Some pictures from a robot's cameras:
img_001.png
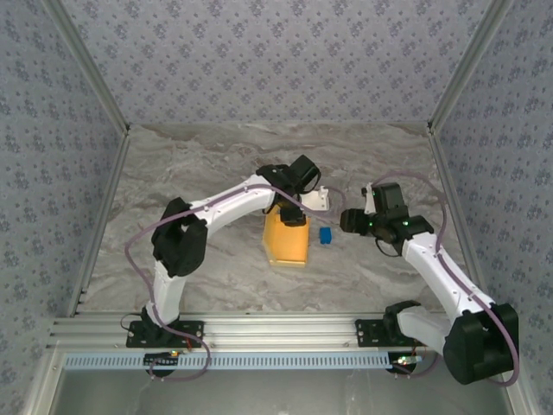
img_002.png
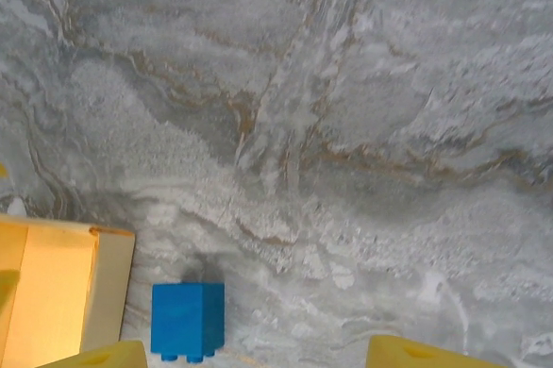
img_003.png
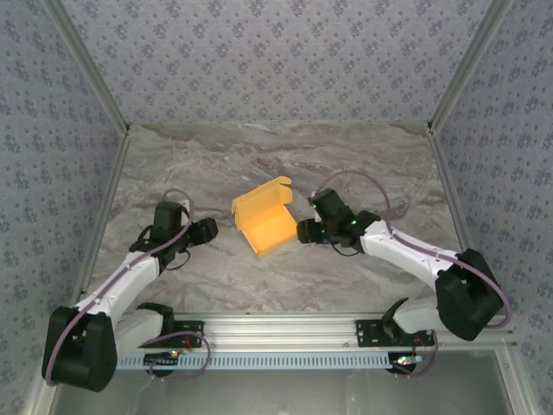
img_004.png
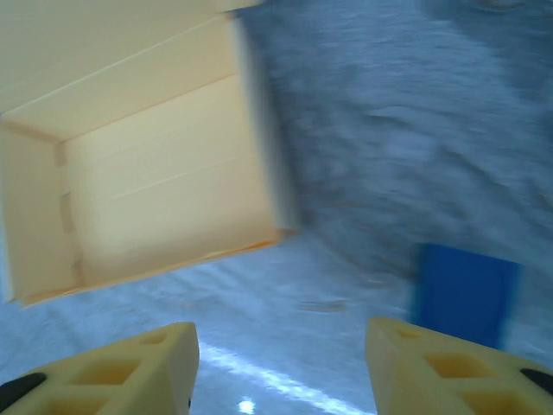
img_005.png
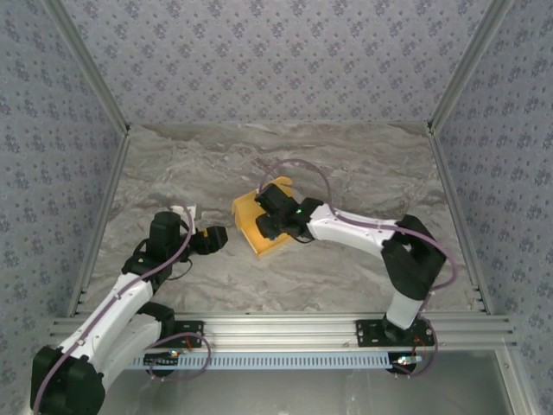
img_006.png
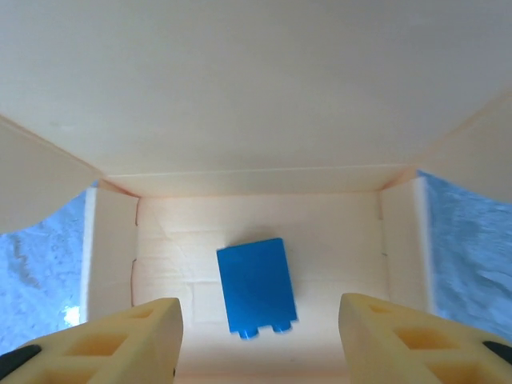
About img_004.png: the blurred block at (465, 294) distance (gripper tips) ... 8.0 centimetres
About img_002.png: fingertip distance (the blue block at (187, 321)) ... 11.4 centimetres
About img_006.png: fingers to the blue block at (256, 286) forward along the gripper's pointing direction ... 4.2 centimetres
